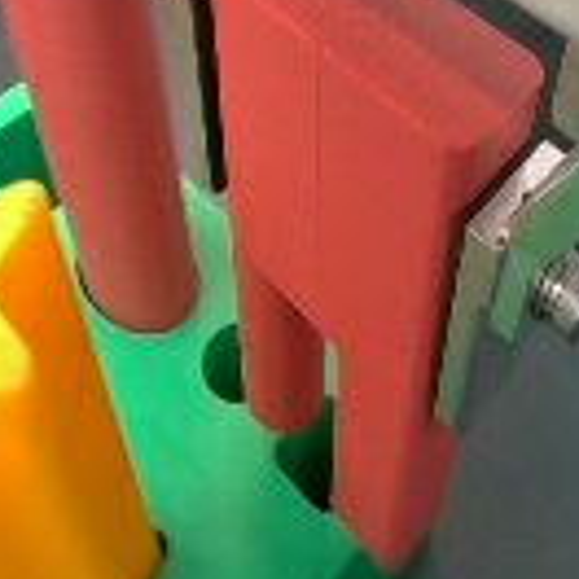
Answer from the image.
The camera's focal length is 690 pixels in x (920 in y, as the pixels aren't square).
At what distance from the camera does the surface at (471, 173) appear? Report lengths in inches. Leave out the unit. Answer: 4.2
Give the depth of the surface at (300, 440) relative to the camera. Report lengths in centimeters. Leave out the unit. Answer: 22.9
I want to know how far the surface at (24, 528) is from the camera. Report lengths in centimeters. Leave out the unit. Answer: 12.4
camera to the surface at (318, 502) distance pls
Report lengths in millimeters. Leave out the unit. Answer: 251
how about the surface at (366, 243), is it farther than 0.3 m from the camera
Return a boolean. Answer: false
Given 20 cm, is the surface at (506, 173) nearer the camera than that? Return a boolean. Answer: true
